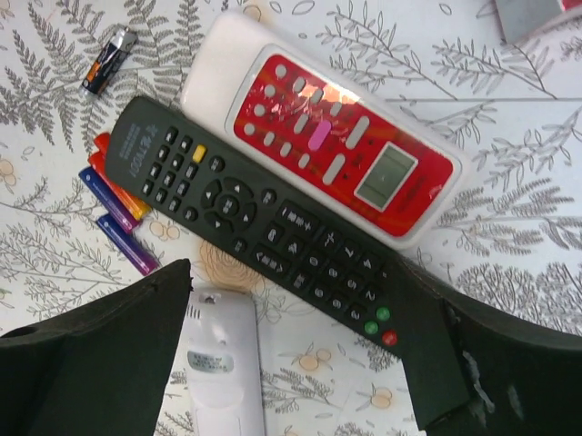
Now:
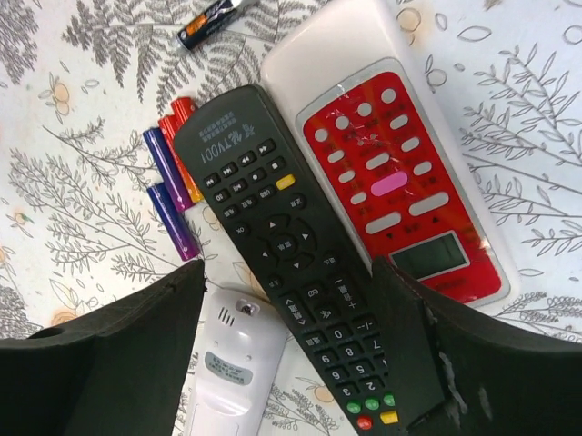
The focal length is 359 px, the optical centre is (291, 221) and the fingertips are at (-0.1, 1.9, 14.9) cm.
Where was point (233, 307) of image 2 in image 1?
[197, 301]
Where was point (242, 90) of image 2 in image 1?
[133, 102]
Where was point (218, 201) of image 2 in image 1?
[160, 201]
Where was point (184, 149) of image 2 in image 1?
[114, 174]
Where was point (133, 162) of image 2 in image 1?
[80, 205]
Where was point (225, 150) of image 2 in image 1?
[144, 156]
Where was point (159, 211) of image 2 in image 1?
[113, 240]
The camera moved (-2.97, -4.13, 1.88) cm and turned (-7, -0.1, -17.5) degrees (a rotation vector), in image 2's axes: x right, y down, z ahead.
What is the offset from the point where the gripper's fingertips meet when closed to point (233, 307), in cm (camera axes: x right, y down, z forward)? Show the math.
Match in image 1: (197, 301)
Lens distortion: small
Without the rotation = (197, 301) rotated by (7, 0.1, 17.5) degrees = (186, 225)
Shift in y = 225 - 307 = -82 px
Pixels from centre = 225 - 221 = 4 px
Depth = (focal length * move down - pixels from centre * move ahead) / shift = (359 * (-4.13) - 4 * 1.88) / (-82) = (-1482.67 - 7.52) / (-82) = -1490.19 / (-82) = 18.2 cm
Right of the camera = (x - centre x) * depth / focal length = (233 - 291) * 18.2 / 359 = -2.9 cm
Down from the camera = (y - centre y) * depth / focal length = (307 - 221) * 18.2 / 359 = 4.4 cm
Offset = (right, down, depth) - fingertips = (-2.9, 4.4, 18.2) - (-0.1, 1.9, 14.9) = (-2.8, 2.5, 3.3) cm
Between the fingers? no
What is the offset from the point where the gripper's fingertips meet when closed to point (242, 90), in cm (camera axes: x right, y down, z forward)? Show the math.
Match in image 1: (133, 102)
Lens distortion: small
Without the rotation = (133, 102) rotated by (7, 0.1, 17.5) degrees = (177, 6)
Shift in y = 6 - 90 = -84 px
Pixels from centre = 6 - 221 = -215 px
Depth = (focal length * move down - pixels from centre * move ahead) / shift = (359 * (-4.13) - (-215) * 1.88) / (-84) = (-1482.67 - (-404.2)) / (-84) = -1078.47 / (-84) = 12.8 cm
Right of the camera = (x - centre x) * depth / focal length = (242 - 291) * 12.8 / 359 = -1.7 cm
Down from the camera = (y - centre y) * depth / focal length = (90 - 221) * 12.8 / 359 = -4.7 cm
Offset = (right, down, depth) - fingertips = (-1.7, -4.7, 12.8) - (-0.1, 1.9, 14.9) = (-1.6, -6.6, -2.1) cm
Between the fingers? no
